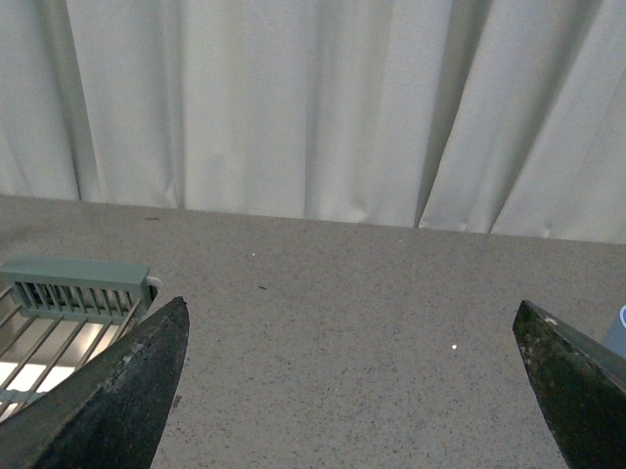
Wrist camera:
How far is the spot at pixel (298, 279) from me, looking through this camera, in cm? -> In this image, the depth of the spot at pixel (298, 279) is roughly 53.2 centimeters.
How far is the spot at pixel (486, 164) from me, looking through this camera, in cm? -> In this image, the depth of the spot at pixel (486, 164) is roughly 59.9 centimeters.
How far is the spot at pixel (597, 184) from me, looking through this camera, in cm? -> In this image, the depth of the spot at pixel (597, 184) is roughly 60.7 centimeters.
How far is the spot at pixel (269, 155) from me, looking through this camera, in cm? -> In this image, the depth of the spot at pixel (269, 155) is roughly 60.5 centimeters.
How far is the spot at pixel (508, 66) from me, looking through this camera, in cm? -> In this image, the depth of the spot at pixel (508, 66) is roughly 51.0 centimeters.
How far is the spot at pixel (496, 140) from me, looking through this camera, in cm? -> In this image, the depth of the spot at pixel (496, 140) is roughly 57.7 centimeters.
